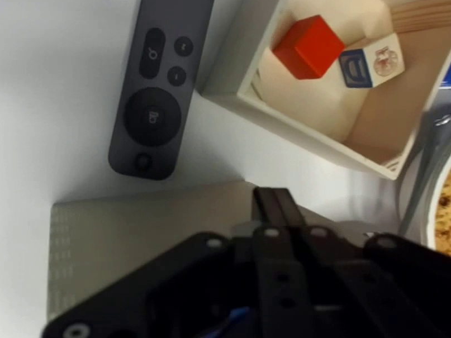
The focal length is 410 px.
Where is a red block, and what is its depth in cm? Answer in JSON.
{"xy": [309, 48], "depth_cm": 26.9}
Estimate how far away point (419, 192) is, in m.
0.295
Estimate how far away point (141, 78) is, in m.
0.263
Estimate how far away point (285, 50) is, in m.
0.277
